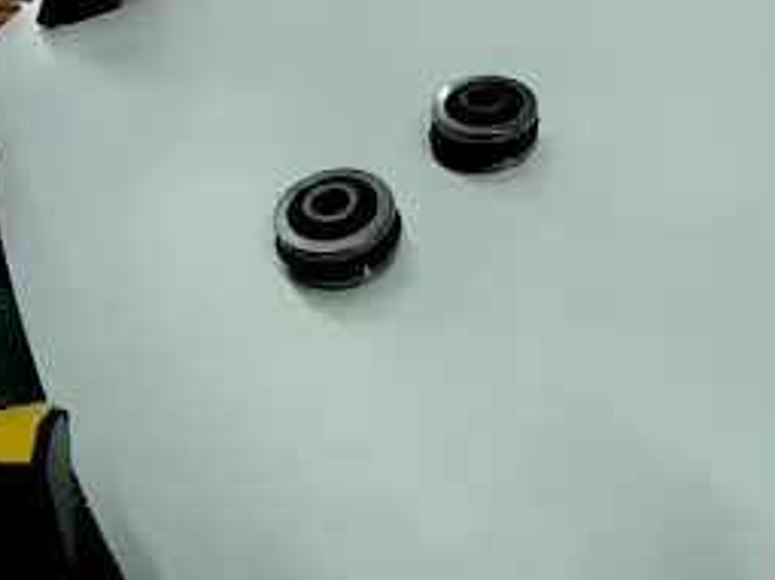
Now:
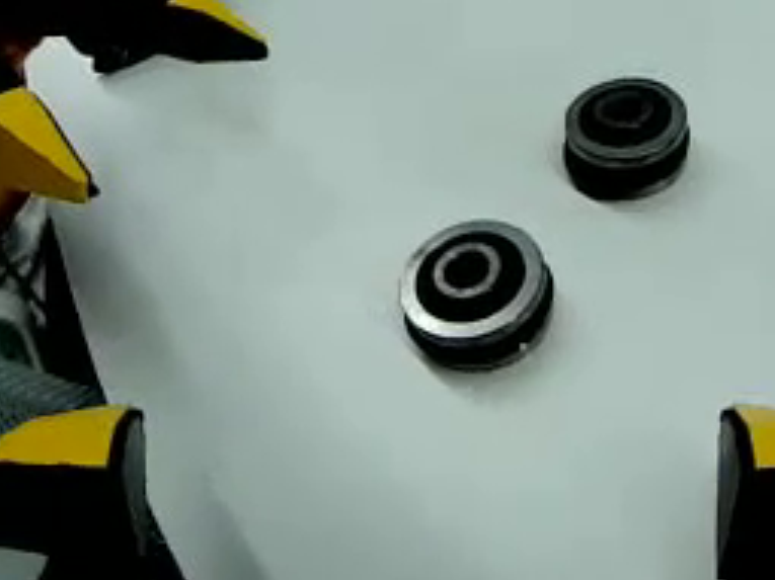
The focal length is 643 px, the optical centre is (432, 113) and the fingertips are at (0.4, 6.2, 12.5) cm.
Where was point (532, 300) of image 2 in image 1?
[381, 231]
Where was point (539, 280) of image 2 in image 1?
[388, 216]
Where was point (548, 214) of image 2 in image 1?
[406, 171]
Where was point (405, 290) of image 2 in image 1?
[279, 213]
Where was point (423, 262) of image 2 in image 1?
[296, 194]
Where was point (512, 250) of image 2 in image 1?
[369, 191]
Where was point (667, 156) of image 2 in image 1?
[514, 138]
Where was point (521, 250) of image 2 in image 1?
[376, 192]
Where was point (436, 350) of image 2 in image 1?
[294, 263]
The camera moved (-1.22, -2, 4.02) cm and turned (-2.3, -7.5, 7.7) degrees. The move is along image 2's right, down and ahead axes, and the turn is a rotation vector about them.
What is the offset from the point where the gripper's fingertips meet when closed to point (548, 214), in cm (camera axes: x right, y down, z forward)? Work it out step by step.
Match in image 1: (406, 171)
Lens distortion: small
With the camera's turn undone = (406, 171) rotated by (2.3, 7.5, -7.7) degrees = (496, 143)
Parallax in y = 143 - 214 = -71 px
Pixels from centre = 143 - 113 = 30 px
Depth = (focal length · move down - pixels from centre · move ahead) / parallax = (643 · (-2) - 30 · 4.02) / (-71) = (-1286 - 120.6) / (-71) = -1406.6 / (-71) = 19.8 cm
Right of the camera = (x - centre x) · depth / focal length = (548 - 432) · 19.8 / 643 = 3.6 cm
Down from the camera = (y - centre y) · depth / focal length = (214 - 113) · 19.8 / 643 = 3.1 cm
From the fingertips = (right, down, depth) - fingertips = (3.6, 3.1, 19.8) - (0.4, 6.2, 12.5) = (3.2, -3.1, 7.3) cm
Between the fingers? no
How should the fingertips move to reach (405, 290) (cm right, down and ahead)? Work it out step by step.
Match in image 1: (279, 213)
Lens distortion: small
With the camera's turn undone = (279, 213) rotated by (2.3, 7.5, -7.7) degrees = (379, 198)
Parallax in y = 198 - 290 = -92 px
Pixels from centre = 198 - 113 = 85 px
Depth = (focal length · move down - pixels from centre · move ahead) / parallax = (643 · (-2) - 85 · 4.02) / (-92) = (-1286 - 341.7) / (-92) = -1627.7 / (-92) = 17.7 cm
Right of the camera = (x - centre x) · depth / focal length = (405 - 432) · 17.7 / 643 = -0.7 cm
Down from the camera = (y - centre y) · depth / focal length = (290 - 113) · 17.7 / 643 = 4.9 cm
From the fingertips = (right, down, depth) - fingertips = (-0.7, 4.9, 17.7) - (0.4, 6.2, 12.5) = (-1.1, -1.3, 5.2) cm
Between the fingers? no
